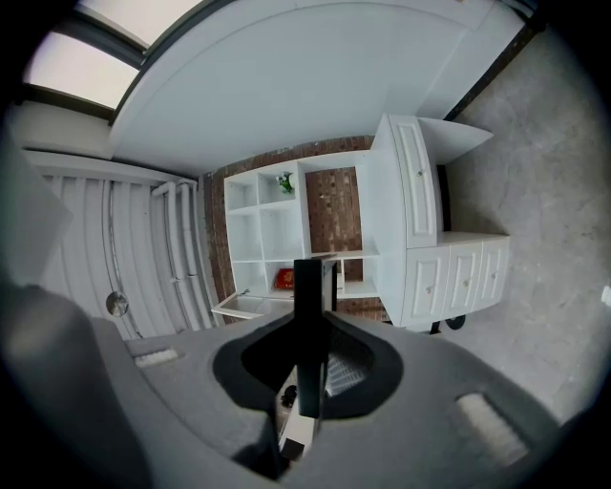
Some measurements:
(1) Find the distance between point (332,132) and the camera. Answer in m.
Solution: 1.100 metres
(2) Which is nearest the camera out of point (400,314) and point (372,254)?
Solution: point (400,314)
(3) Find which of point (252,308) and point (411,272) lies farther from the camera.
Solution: point (252,308)
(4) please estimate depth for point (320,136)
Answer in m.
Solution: 1.156 metres
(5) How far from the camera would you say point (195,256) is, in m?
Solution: 1.464 metres
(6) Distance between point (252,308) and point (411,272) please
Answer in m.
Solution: 0.994 metres
